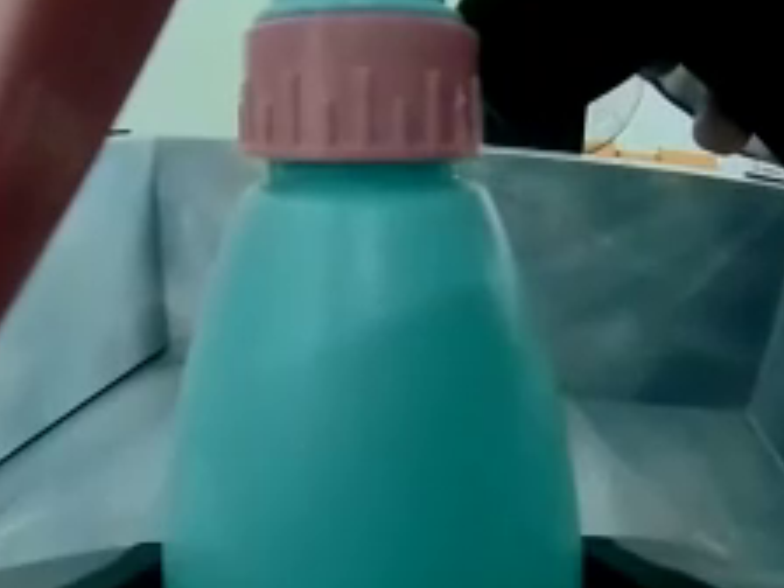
I'd like the distance from the camera to the pink collar.
A. 6 centimetres
B. 3 centimetres
A
How long is the pink collar, measured along its longest visible side? A rough figure will do.
3 centimetres
i need the depth for the teal spray bottle
A. 6 centimetres
B. 56 centimetres
C. 26 centimetres
D. 12 centimetres
A
What is the direct line distance between the teal spray bottle at (372, 554) and the pink collar at (362, 85)?
A. 5 centimetres
B. 3 centimetres
C. 1 centimetre
A
Does a 3 centimetres opening suffice to grasp the pink collar across its width?
A. No
B. Yes
B
